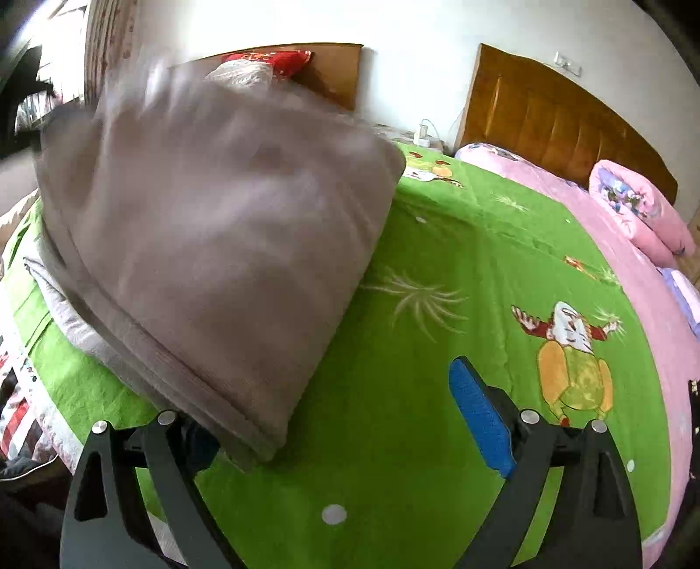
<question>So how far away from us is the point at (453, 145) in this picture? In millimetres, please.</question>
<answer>Roughly 1302 millimeters from the viewpoint.</answer>
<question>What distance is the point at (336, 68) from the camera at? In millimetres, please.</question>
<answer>Looks like 1130 millimeters.</answer>
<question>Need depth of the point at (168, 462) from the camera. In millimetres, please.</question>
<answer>Maybe 47 millimeters.</answer>
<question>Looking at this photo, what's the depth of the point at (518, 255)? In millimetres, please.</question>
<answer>I'd say 223 millimeters.</answer>
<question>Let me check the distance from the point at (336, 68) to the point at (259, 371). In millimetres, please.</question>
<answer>About 1635 millimeters.</answer>
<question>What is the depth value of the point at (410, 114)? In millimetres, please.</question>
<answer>Roughly 1262 millimeters.</answer>
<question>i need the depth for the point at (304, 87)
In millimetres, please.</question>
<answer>The depth is 1231 millimeters.</answer>
